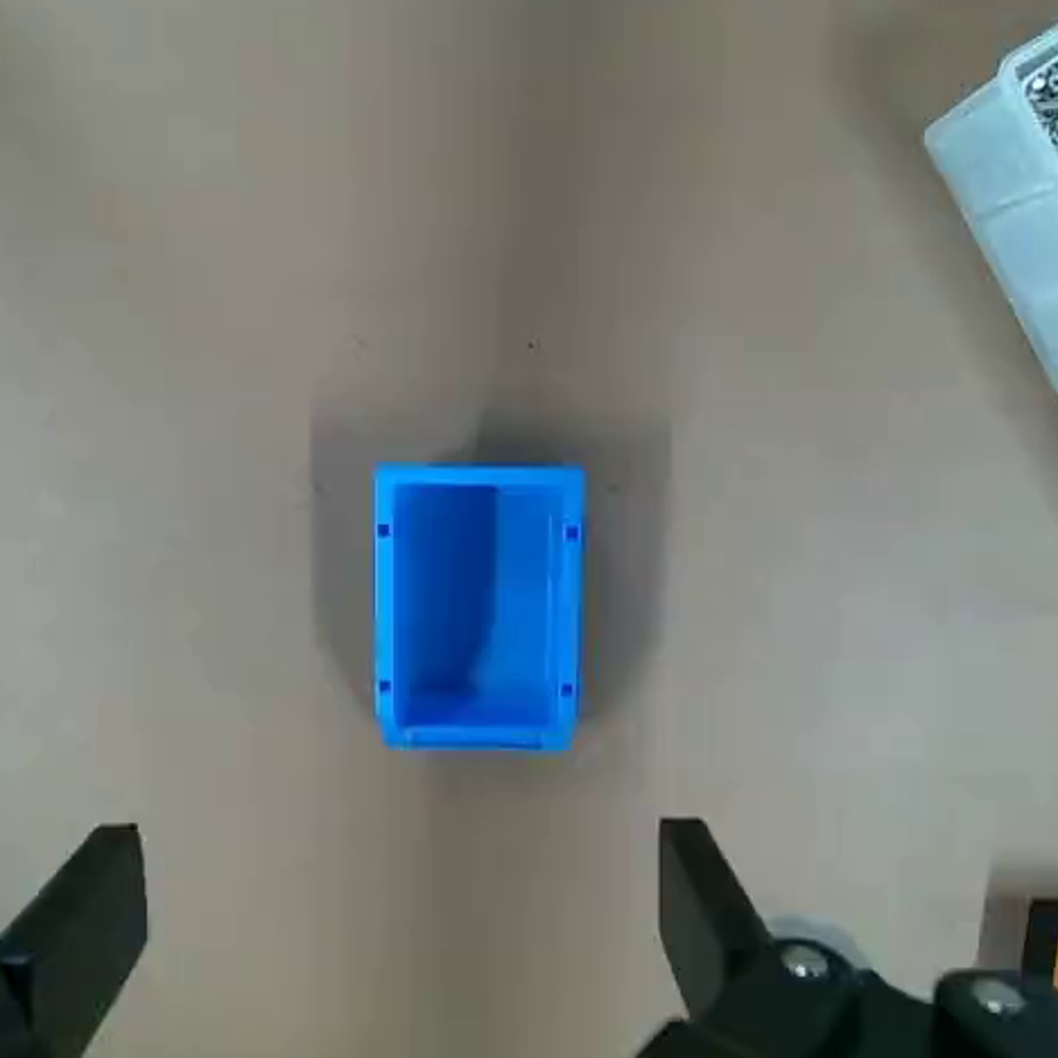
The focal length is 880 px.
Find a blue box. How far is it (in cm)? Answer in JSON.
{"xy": [478, 543], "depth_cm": 55.3}
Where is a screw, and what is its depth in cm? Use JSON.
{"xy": [993, 995], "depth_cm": 8.9}
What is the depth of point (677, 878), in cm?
12.9
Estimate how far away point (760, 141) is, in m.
0.516
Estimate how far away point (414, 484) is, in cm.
48.0
